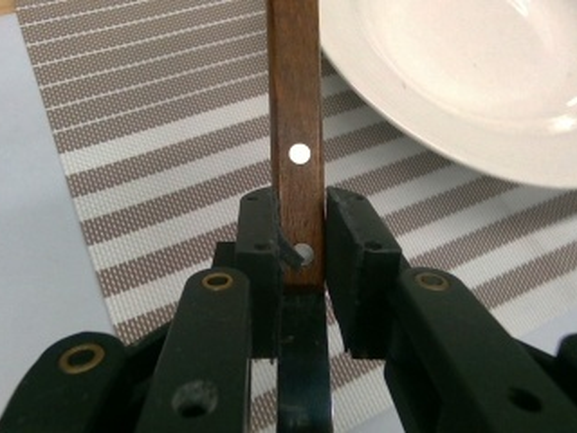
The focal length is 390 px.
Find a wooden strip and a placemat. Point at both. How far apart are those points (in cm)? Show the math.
Wooden strip: at (291, 186), depth ≈ 9.8 cm
Placemat: at (150, 67), depth ≈ 19.4 cm
Offset in the image plane ≈ 9.2 cm
Depth offset = 19.4 - 9.8 = 9.6 cm
Distance = √(offset in the image plane² + depth offset²) = √(9.2² + 9.6²) = 13.3 cm
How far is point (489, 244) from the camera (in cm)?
18.3
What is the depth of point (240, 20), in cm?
21.1
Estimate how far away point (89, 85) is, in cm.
18.7
